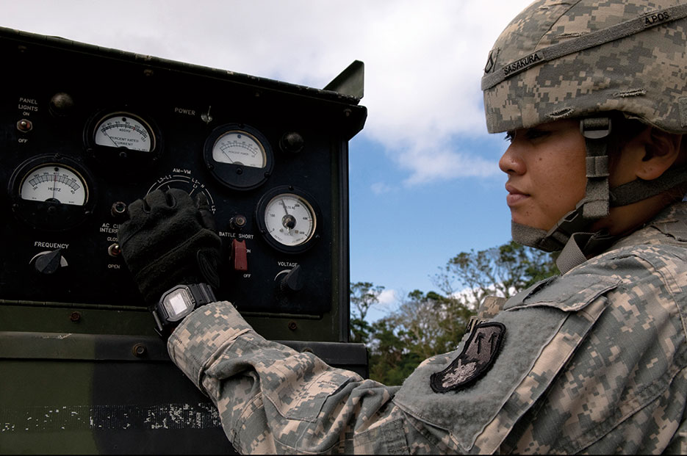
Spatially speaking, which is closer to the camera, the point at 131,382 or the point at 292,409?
the point at 292,409

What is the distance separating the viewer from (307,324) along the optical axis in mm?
2271

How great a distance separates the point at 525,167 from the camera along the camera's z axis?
5.35ft

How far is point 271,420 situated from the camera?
1329 millimetres

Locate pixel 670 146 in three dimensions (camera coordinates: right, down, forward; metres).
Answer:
(0.79, -0.20, 1.58)

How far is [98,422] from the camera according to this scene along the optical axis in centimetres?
176

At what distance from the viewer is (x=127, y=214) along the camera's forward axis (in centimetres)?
202

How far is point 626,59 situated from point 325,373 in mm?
1026

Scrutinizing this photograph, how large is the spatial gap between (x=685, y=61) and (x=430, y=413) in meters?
1.07

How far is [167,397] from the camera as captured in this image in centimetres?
188

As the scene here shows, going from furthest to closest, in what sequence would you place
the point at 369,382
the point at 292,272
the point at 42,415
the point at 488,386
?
the point at 292,272
the point at 42,415
the point at 369,382
the point at 488,386

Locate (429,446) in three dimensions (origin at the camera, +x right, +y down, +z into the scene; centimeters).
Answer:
(16, 42, 124)

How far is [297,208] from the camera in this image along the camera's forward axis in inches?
92.5

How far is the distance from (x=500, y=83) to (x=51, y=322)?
4.68 feet

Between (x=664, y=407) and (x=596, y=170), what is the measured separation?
54 centimetres

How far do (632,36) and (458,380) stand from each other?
938 mm

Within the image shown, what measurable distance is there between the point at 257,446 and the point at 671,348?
33.4 inches

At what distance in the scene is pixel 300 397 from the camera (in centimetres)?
138

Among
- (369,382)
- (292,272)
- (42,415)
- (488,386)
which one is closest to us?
(488,386)

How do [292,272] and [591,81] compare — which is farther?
[292,272]

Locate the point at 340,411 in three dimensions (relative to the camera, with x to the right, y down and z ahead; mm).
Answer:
(-6, 374, 1326)

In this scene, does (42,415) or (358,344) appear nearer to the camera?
(42,415)

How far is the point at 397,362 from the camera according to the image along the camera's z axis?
38.6 feet
